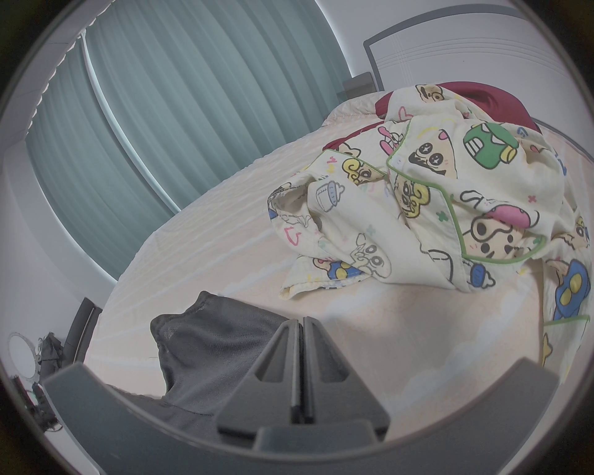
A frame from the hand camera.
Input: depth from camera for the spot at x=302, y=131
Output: The depth is 111.1 cm.
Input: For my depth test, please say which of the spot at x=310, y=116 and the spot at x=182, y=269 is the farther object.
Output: The spot at x=310, y=116.
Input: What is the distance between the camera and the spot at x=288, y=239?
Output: The spot at x=288, y=239 sits about 15.9 cm away.
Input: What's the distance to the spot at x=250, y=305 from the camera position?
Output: Roughly 14.8 cm.
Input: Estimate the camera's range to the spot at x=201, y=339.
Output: Depth: 13.5 cm.
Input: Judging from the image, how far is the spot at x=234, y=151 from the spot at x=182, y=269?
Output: Straight line: 107.8 cm.
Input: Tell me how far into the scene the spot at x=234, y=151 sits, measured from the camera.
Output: About 107.0 cm.
